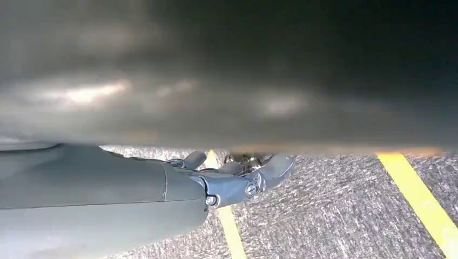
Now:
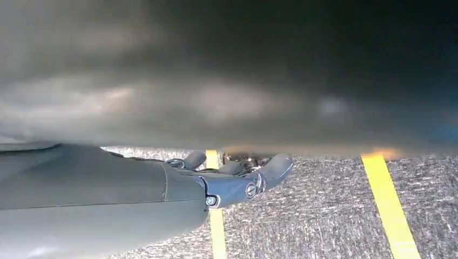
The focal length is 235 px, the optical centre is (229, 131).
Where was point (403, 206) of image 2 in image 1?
[415, 167]
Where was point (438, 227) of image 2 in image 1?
out of view
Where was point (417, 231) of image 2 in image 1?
[436, 188]
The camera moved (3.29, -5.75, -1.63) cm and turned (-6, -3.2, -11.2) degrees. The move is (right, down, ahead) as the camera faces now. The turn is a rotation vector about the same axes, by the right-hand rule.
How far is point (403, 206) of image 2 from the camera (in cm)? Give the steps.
Match in image 1: (415, 167)
Lens distortion: small
With the camera's turn undone = (415, 167) rotated by (6, 3.2, 11.2) degrees = (425, 181)
Shift in y = 181 - 206 = -25 px
Pixels from centre = 181 - 131 = 50 px
Depth = (focal length * move down - pixels from centre * move ahead) / shift = (235 * (-5.75) - 50 * (-1.63)) / (-25) = (-1351.25 - (-81.5)) / (-25) = -1269.75 / (-25) = 50.8 cm
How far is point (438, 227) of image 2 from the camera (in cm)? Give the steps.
Match in image 1: out of view, so can't triangulate
Estimated depth ~ 46.2 cm
